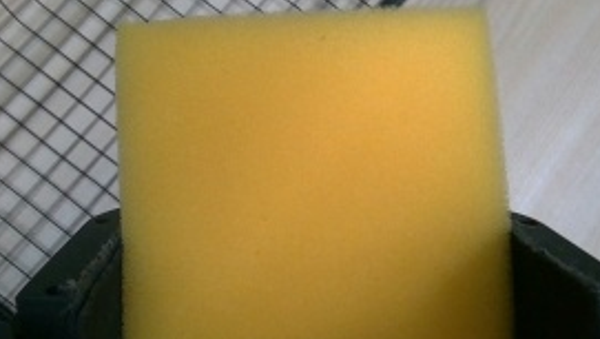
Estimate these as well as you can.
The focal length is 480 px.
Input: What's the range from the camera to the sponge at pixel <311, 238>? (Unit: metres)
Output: Estimated at 0.079 metres.
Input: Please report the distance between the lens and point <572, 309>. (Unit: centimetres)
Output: About 7.0 centimetres.
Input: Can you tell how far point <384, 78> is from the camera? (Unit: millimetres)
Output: Looks like 84 millimetres.
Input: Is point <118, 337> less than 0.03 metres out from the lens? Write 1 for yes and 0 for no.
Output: 0
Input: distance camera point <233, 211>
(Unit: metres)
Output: Looks like 0.079 metres.
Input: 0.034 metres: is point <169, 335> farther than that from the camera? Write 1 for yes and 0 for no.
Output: 1
